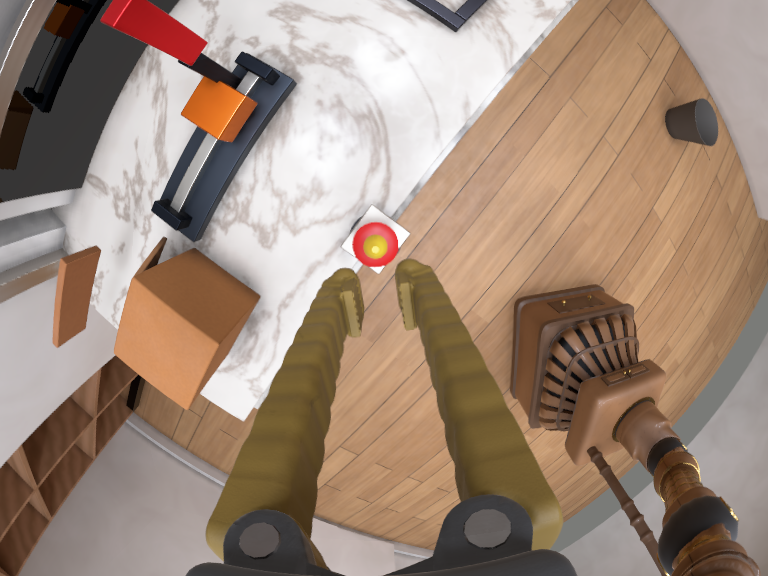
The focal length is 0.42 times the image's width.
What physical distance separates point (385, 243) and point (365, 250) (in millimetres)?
25

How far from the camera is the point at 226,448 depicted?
1748 mm

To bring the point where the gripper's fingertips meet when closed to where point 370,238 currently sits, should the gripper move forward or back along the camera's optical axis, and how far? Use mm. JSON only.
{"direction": "forward", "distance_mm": 133}

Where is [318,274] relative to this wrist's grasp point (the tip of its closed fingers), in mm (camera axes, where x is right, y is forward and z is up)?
(-88, 207, 22)

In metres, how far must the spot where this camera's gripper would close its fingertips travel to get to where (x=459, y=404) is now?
0.150

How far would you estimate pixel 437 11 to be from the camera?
12.20 inches

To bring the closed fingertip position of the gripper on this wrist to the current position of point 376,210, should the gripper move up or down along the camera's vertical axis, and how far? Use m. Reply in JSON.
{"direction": "up", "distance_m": 0.102}

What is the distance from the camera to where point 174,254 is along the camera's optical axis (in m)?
0.423

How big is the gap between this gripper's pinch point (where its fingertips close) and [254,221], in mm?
268

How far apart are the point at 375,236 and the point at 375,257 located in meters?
0.025

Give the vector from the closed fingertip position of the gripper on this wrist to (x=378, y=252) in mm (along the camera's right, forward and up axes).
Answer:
(-3, 128, 43)

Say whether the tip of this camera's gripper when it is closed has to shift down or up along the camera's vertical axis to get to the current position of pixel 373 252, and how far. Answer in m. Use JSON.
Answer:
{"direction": "up", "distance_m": 0.043}

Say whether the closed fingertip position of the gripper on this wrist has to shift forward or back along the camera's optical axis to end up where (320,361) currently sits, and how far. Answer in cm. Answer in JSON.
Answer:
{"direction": "back", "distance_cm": 10.4}

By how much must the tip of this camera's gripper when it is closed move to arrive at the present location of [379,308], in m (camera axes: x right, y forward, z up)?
(-0.017, 1.211, -0.089)

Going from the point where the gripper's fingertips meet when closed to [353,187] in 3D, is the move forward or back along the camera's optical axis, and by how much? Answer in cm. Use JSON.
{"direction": "forward", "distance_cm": 17.0}

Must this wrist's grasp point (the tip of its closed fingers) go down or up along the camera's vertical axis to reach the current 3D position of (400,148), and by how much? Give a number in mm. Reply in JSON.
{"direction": "up", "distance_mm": 183}

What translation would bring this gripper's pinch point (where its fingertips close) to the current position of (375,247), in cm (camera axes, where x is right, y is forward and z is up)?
(-0.6, 12.4, 4.9)

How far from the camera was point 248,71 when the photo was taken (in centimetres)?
31.2

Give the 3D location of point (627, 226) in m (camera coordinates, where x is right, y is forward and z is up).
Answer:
(1.284, 1.338, 0.324)

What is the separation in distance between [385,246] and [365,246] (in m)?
0.023
